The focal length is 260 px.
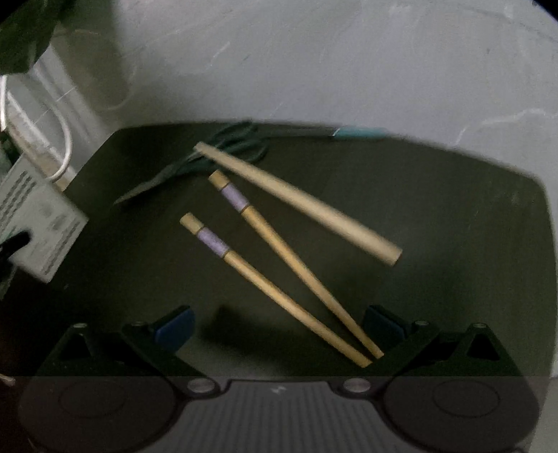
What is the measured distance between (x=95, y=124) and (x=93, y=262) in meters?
0.44

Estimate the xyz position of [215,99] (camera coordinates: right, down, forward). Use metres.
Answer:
(-0.080, -0.163, 0.306)

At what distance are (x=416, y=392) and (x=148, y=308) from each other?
0.675 feet

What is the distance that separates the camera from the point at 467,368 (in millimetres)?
51

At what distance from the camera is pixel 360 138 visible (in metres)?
0.25

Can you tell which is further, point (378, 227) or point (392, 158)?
point (392, 158)

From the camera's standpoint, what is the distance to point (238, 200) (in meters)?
0.24

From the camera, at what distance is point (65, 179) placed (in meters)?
0.56

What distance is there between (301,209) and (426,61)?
0.556 ft

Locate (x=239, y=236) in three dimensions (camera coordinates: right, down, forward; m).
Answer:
(-0.032, 0.008, 0.214)

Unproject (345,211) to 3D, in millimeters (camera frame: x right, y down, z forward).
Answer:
(52, -12, 205)

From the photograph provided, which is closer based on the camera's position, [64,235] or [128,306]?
[128,306]

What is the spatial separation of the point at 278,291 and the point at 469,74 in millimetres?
235

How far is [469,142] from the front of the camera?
200mm

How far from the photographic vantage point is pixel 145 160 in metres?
0.33

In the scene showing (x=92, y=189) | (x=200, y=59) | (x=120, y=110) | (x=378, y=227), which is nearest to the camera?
(x=378, y=227)

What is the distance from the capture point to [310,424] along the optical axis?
0.131 ft

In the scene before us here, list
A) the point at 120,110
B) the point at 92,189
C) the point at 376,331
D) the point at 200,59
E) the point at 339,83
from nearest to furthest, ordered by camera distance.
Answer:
the point at 376,331, the point at 339,83, the point at 200,59, the point at 92,189, the point at 120,110

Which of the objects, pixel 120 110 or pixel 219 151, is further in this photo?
pixel 120 110

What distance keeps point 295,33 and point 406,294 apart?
0.23 m

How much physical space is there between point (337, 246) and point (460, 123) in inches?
6.59

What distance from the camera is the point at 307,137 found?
26.8 centimetres

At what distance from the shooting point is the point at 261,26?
198 mm
